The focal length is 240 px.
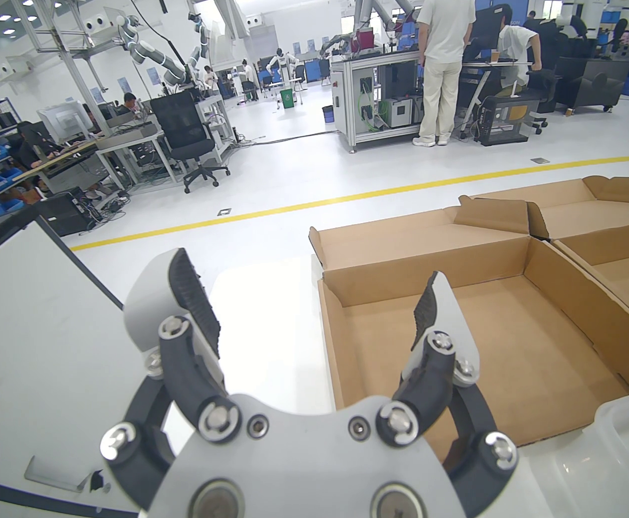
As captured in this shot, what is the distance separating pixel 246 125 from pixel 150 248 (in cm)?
379.6

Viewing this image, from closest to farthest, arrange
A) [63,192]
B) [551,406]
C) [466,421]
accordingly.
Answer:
1. [466,421]
2. [551,406]
3. [63,192]

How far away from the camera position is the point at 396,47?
9.042ft

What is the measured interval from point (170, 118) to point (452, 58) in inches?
120.95

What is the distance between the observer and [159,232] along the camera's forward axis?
2.223 m

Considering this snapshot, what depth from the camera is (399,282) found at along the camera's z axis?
1.188 feet

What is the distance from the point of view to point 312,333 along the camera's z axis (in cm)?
35.7

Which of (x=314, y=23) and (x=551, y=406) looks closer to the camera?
(x=551, y=406)

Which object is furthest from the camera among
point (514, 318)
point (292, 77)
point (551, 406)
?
point (292, 77)

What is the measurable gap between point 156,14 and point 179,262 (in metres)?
5.144

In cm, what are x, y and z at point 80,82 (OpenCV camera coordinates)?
(-314.0, -237.8, 280.6)

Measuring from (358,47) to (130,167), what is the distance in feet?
11.594

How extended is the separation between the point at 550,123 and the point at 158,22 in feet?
18.311

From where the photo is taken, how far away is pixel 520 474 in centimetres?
19.3

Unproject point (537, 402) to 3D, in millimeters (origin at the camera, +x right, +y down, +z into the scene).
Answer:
(234, 150, 233)

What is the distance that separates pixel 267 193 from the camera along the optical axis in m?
2.470

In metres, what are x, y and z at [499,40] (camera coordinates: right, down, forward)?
(2.002, -2.367, 2.377)

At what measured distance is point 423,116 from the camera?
2.851 metres

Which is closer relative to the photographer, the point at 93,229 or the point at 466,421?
the point at 466,421

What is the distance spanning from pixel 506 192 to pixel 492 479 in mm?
665

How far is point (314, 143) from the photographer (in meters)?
3.545

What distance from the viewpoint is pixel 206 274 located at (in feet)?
5.386

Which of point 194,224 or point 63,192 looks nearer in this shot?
point 194,224
